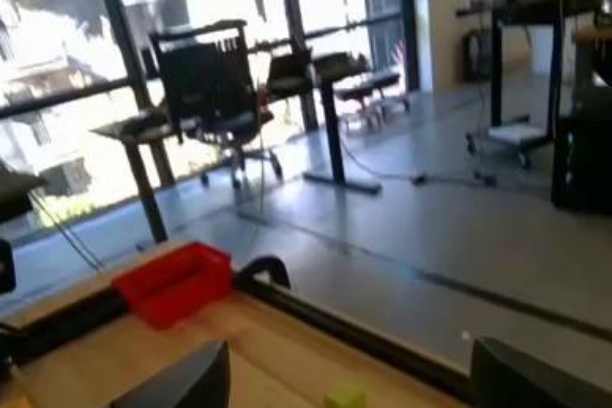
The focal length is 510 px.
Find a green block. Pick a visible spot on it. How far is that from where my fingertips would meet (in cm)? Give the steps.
Where the fingertips would meet: pixel (356, 359), depth ~ 10.9 cm
Green block: pixel (346, 402), depth ~ 49.5 cm
Forward = object depth - fingertip depth = 49.5 - 10.9 = 38.6 cm
Right of the fingertips ~ 2.7 cm
Down from the fingertips ~ 10.8 cm
Total distance = sqrt(forward**2 + right**2 + down**2) = sqrt(38.6**2 + 2.7**2 + 10.8**2) = 40.2 cm
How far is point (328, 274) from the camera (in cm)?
257.8
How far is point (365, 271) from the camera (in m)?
2.561
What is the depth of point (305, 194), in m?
3.655
